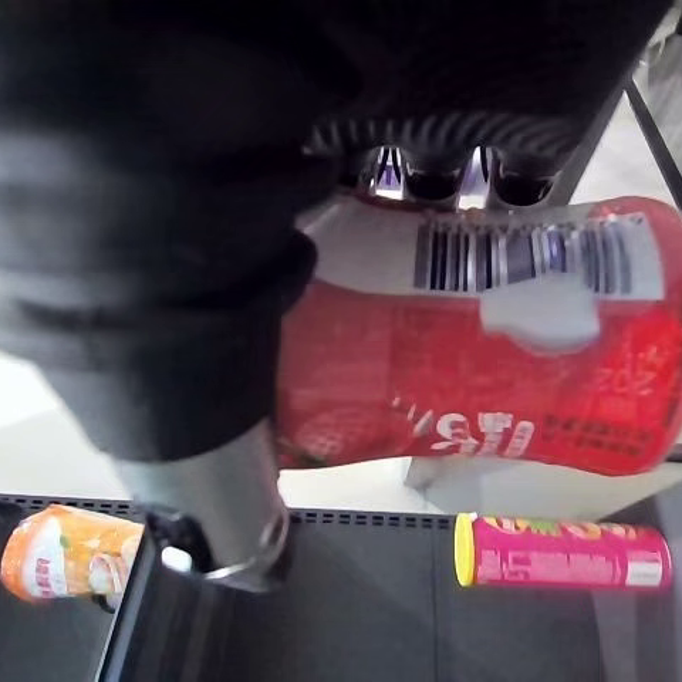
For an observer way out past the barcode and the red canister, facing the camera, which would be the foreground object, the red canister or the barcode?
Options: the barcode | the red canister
the red canister
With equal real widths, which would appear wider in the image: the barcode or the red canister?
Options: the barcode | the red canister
the barcode
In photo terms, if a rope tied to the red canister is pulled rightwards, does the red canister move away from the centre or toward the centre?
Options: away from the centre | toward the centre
away from the centre
